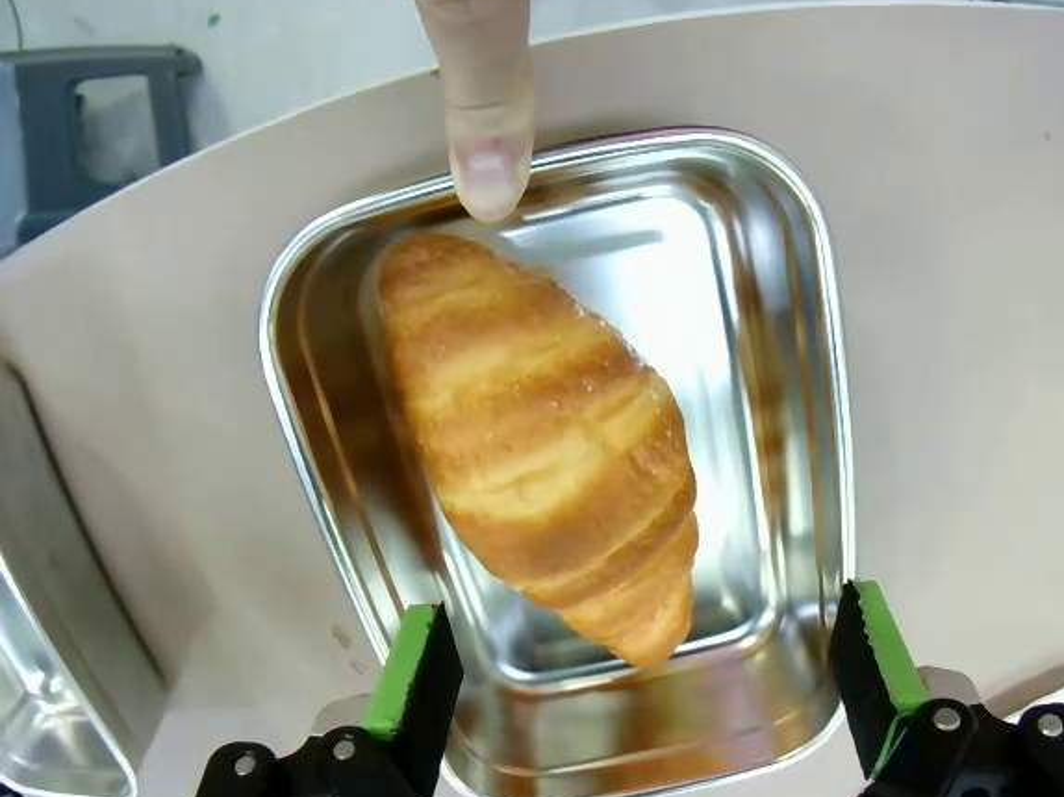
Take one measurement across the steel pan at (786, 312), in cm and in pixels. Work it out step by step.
True size ≈ 12.7 cm
Edges: (319, 526), (849, 425)
Size in the image = √((849 − 319)² + (526 − 425)²) = 540 px
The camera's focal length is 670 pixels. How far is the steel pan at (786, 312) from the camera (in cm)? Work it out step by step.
Depth = focal length × true size / size in the image = 670 × 12.7 / 540 = 15.8 cm
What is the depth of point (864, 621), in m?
0.12
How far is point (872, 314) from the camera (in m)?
0.20
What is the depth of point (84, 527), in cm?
20.4
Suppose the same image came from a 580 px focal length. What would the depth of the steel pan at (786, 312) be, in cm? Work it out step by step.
Depth = focal length × true size / size in the image = 580 × 12.7 / 540 = 13.6 cm
